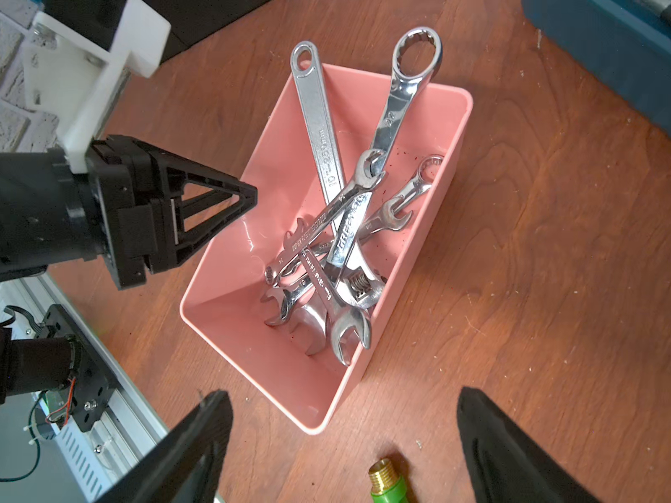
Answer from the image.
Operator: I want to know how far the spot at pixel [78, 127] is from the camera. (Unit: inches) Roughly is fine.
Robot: Approximately 6 in.
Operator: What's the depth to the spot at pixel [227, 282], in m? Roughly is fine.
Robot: Approximately 0.27 m.
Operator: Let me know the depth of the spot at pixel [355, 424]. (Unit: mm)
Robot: Approximately 250 mm.
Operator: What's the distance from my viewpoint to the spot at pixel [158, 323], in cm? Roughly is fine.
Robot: Approximately 37 cm.
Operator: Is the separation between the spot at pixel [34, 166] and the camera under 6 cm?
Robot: No.
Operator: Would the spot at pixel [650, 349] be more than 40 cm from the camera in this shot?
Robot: No.
